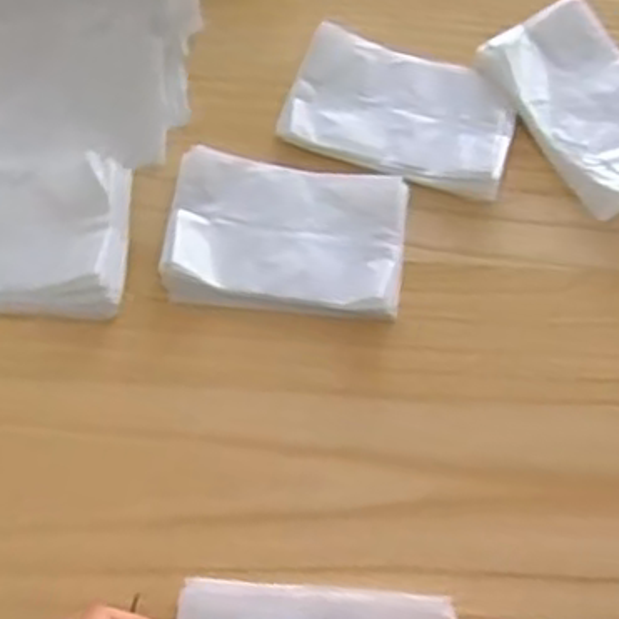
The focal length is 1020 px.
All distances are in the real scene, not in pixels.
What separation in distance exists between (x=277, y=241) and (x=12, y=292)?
0.146 meters

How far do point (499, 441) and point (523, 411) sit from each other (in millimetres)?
20

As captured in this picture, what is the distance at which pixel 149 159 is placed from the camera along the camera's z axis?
1.885ft

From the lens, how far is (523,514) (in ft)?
1.703

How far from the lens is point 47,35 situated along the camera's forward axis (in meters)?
0.557

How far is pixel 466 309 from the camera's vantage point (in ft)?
1.810

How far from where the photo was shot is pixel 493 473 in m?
0.524

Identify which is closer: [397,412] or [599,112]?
[397,412]

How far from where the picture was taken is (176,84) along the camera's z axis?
588 millimetres

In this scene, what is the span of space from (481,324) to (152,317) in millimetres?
176

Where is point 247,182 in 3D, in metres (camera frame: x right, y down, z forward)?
(-0.035, -0.072, 0.572)

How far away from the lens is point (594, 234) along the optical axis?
0.573 meters

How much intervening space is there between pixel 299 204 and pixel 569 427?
188mm

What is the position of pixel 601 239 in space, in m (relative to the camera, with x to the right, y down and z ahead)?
(0.163, -0.040, 0.571)

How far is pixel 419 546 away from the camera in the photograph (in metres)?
0.520

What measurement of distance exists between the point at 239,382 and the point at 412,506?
0.109 m

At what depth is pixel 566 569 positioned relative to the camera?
1.684ft

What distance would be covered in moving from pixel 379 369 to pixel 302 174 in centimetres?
12.1

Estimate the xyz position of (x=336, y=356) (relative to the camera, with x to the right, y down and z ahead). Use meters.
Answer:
(0.014, 0.024, 0.544)

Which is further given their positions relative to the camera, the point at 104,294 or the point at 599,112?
the point at 599,112
